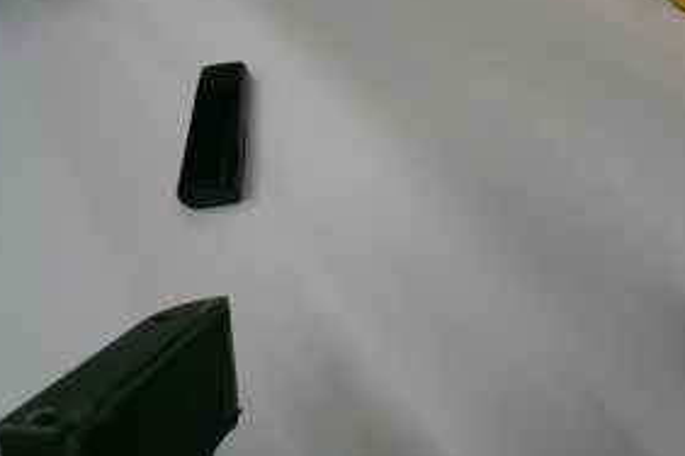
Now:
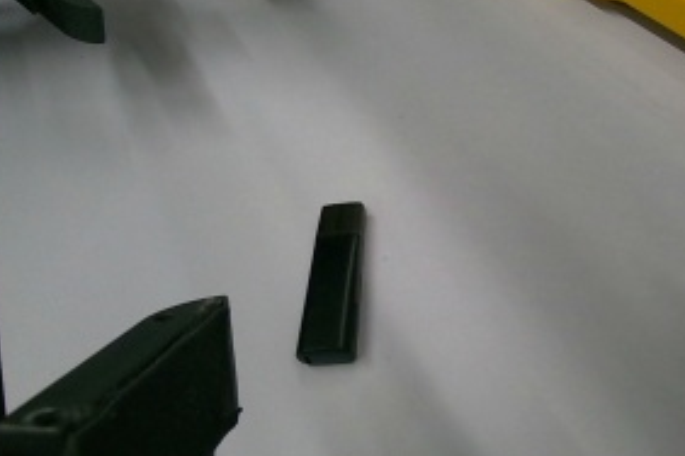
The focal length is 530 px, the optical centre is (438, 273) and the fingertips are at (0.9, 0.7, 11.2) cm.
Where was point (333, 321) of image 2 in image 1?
[215, 159]
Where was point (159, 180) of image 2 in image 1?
[25, 61]
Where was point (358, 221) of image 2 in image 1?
[241, 80]
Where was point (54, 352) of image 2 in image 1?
out of view
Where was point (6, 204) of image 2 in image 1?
out of view
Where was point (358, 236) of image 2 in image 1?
[241, 92]
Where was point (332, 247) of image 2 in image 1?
[213, 98]
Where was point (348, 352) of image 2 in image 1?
[232, 187]
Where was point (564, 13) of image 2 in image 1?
out of view
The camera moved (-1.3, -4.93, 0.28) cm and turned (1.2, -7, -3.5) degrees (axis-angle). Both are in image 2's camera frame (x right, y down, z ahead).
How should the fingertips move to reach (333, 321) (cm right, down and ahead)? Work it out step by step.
Match in image 1: (215, 159)
Lens distortion: small
Corrected for the turn = (215, 159) rotated by (-1.2, 7, 3.5) degrees = (295, 164)
Disparity in y = 164 - 321 = -157 px
Pixels from centre = 164 - 273 = -109 px
Depth = (focal length · move down - pixels from centre · move ahead) / disparity = (530 · (-4.93) - (-109) · 0.28) / (-157) = (-2612.9 - (-30.52)) / (-157) = -2582.38 / (-157) = 16.4 cm
Right of the camera = (x - centre x) · depth / focal length = (333 - 438) · 16.4 / 530 = -3.2 cm
Down from the camera = (y - centre y) · depth / focal length = (321 - 273) · 16.4 / 530 = 1.5 cm
From the fingertips = (right, down, depth) - fingertips = (-3.2, 1.5, 16.4) - (0.9, 0.7, 11.2) = (-4.1, 0.8, 5.2) cm
If I closed now, would that point be between the fingertips? no
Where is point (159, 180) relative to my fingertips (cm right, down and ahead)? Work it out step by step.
Match in image 1: (25, 61)
Lens distortion: small
Corrected for the turn = (25, 61) rotated by (-1.2, 7, 3.5) degrees = (135, 69)
Disparity in y = 69 - 180 = -111 px
Pixels from centre = 69 - 273 = -204 px
Depth = (focal length · move down - pixels from centre · move ahead) / disparity = (530 · (-4.93) - (-204) · 0.28) / (-111) = (-2612.9 - (-57.12)) / (-111) = -2555.78 / (-111) = 23.0 cm
Right of the camera = (x - centre x) · depth / focal length = (159 - 438) · 23.0 / 530 = -12.1 cm
Down from the camera = (y - centre y) · depth / focal length = (180 - 273) · 23.0 / 530 = -4.0 cm
From the fingertips = (right, down, depth) - fingertips = (-12.1, -4.0, 23.0) - (0.9, 0.7, 11.2) = (-13.0, -4.7, 11.8) cm
If I closed now, would that point be between the fingertips? no
